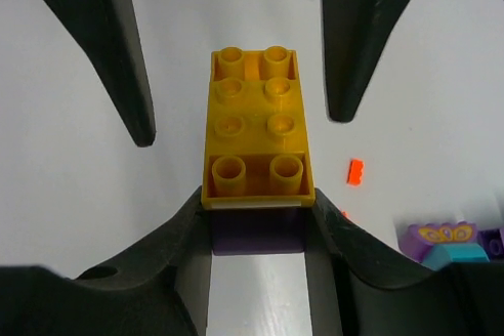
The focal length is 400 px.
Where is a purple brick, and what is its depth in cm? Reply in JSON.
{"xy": [419, 239], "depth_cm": 34.4}
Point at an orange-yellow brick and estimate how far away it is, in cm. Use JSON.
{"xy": [257, 166], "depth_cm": 12.3}
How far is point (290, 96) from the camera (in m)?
0.135
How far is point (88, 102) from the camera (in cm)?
38.6
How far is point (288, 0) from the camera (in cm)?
44.8
